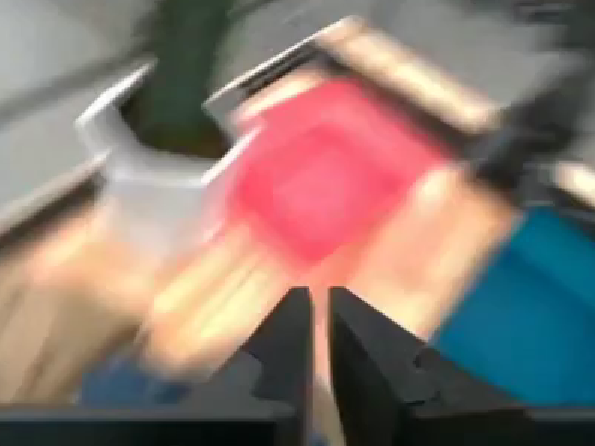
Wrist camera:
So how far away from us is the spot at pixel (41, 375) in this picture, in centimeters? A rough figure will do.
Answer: I'd estimate 39 cm.
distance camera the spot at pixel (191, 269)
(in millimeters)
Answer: The camera is 490 mm from the spot at pixel (191, 269).
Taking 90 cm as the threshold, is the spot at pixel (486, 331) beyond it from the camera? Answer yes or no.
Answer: no
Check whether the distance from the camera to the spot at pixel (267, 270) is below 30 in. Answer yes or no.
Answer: yes
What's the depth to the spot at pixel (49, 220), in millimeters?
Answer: The depth is 472 mm.
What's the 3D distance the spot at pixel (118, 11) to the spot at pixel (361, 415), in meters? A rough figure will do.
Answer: approx 2.43 m
